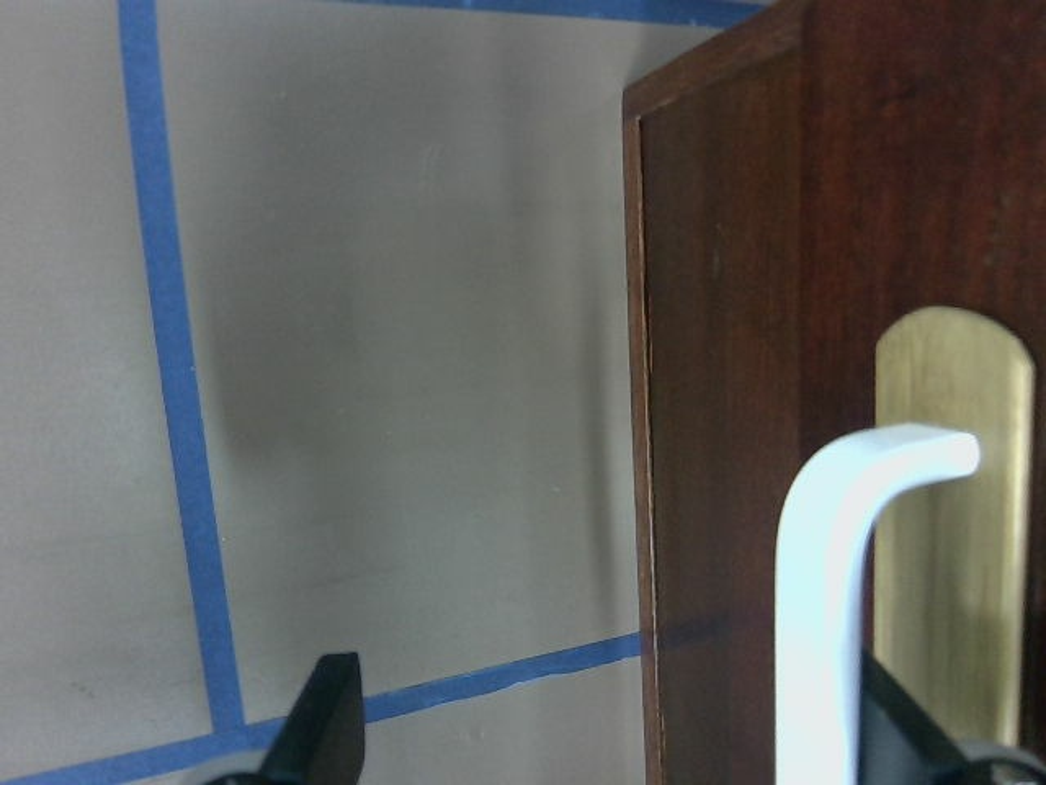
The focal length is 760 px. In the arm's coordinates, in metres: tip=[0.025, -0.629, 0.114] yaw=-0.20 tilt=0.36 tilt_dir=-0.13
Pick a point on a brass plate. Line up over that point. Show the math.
Brass plate: pixel (956, 540)
Spot straight below the gripper: (449, 532)
Offset right in the image ≈ 0.056 m
Offset up in the image ≈ 0.031 m
Image right, in the arm's axes = (cos(yaw), sin(yaw)) = (cos(-0.20), sin(-0.20)) = (0.980, -0.199)
Image up, in the arm's axes = (-sin(yaw), cos(yaw)) = (0.199, 0.980)
Move = offset right × image right + offset up × image up = 0.056 × (0.980, -0.199) + 0.031 × (0.199, 0.980) = (0.061, 0.019) m
Target = tip + move = (0.025, -0.629) + (0.061, 0.019) = (0.086, -0.610) m
Length of the move = √(0.061² + 0.019²) = 0.064 m
Already lined up (within 0.02 m)? 0.064 ≥ 0.02, so no
